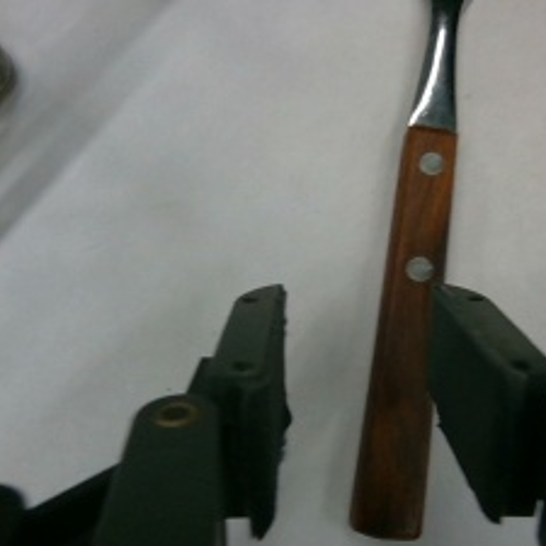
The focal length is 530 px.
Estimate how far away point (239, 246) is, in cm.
13.5
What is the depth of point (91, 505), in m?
0.063
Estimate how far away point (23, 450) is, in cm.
12.6
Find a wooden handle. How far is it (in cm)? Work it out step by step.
Location: (389, 496)
Edges: (384, 537), (429, 130)
Span in pixels = √((429 − 384)² + (537 − 130)²) = 409 px
Physical span ≈ 9.8 cm
Distance from the camera = focal length × physical span / span in pixels = 530 × 9.8 / 409 = 12.7 cm
